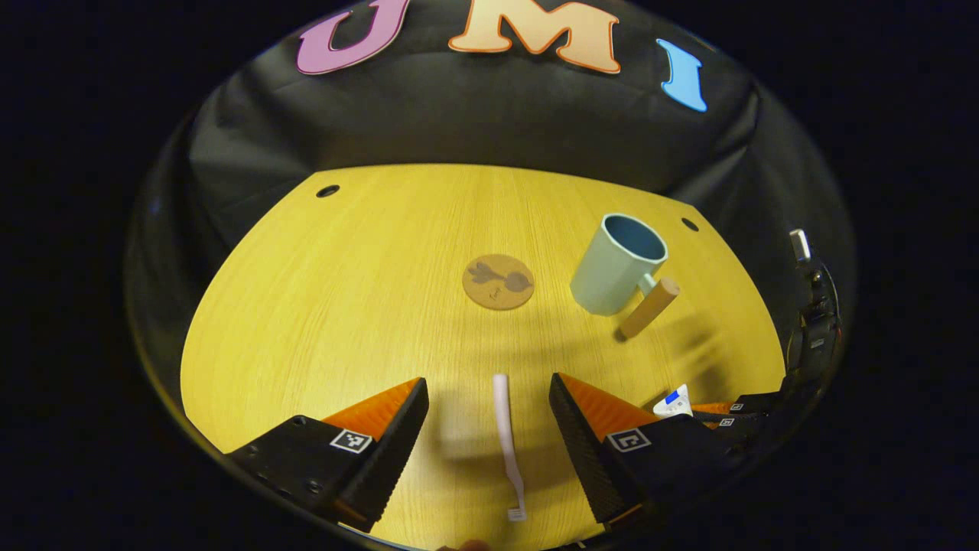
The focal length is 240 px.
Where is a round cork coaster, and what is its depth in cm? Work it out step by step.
Location: (498, 282)
Opposite edges: (463, 282), (534, 282)
Size in pixels = 534 − 463 = 71 px
Physical size ≈ 8.0 cm
Depth = focal length × physical size ÷ size in pixels = 240 × 8.0 ÷ 71 = 27.0 cm
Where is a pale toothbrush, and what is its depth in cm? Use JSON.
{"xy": [505, 436], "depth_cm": 15.9}
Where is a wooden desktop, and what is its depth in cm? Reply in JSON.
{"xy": [344, 291], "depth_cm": 24.4}
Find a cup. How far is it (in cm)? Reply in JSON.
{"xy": [618, 264], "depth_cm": 20.3}
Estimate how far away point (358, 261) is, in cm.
27.6
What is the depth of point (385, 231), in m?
0.318
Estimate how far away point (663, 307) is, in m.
0.172
